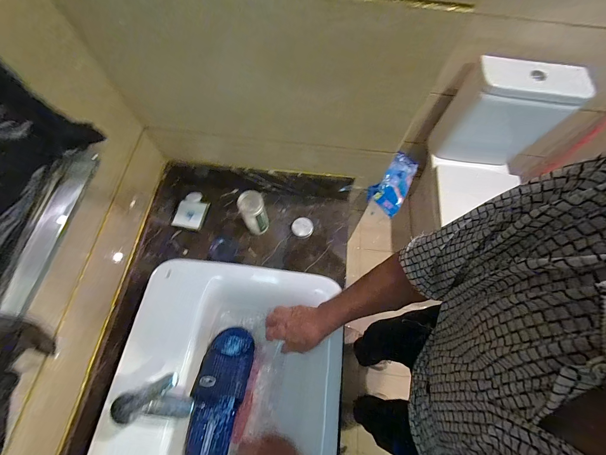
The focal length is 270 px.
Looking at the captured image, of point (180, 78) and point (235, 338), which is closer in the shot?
point (180, 78)

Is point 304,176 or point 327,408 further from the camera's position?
point 304,176

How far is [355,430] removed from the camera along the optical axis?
1.19m

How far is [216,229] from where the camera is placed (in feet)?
2.54

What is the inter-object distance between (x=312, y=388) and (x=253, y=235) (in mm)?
417

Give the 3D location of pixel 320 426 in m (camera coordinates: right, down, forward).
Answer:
(0.038, 0.423, 0.574)

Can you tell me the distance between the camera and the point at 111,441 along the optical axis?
522 mm

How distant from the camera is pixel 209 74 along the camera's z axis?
499mm

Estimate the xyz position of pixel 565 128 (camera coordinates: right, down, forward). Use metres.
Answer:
(1.283, -0.483, 1.323)

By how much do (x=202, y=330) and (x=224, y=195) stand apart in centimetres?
37.9

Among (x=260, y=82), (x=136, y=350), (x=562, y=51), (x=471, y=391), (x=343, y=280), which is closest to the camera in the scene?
(x=471, y=391)

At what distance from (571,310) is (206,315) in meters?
0.64

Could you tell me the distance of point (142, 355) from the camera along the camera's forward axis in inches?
22.78

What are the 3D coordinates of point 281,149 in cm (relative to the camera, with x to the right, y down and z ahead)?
(-5.2, -19.2, 66.5)

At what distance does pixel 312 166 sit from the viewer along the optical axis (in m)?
0.71

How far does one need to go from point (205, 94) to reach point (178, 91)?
0.177 feet

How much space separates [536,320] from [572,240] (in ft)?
0.24

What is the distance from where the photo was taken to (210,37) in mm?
433

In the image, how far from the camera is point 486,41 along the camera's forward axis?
93.7 cm

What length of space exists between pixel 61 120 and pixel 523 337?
0.57m

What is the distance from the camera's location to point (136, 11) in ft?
1.33

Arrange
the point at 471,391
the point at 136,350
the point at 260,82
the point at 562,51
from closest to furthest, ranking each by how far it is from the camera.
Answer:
the point at 471,391 < the point at 260,82 < the point at 136,350 < the point at 562,51

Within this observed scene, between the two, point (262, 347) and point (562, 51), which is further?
point (562, 51)
